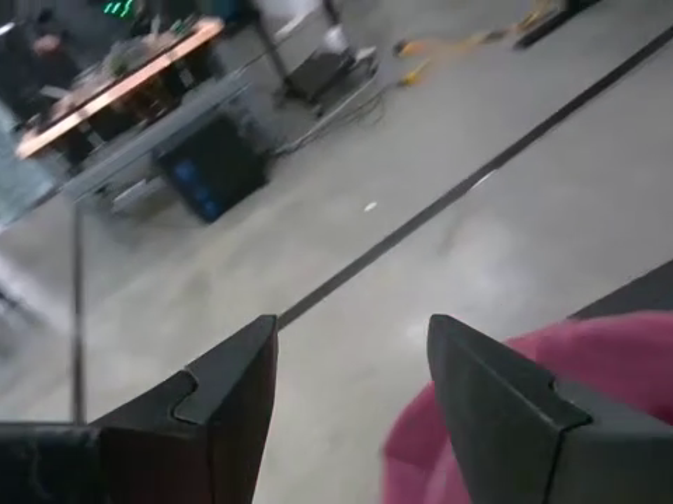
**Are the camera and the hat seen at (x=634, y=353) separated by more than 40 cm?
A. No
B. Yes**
A. No

